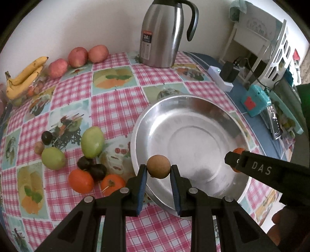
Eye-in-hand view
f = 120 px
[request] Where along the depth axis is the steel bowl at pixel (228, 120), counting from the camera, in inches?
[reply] 9.2
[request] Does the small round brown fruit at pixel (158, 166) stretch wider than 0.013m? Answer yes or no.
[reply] yes
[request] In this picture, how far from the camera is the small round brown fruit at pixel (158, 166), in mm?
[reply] 111
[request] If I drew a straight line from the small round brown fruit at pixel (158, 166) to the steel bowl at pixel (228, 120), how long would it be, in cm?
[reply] 21.1
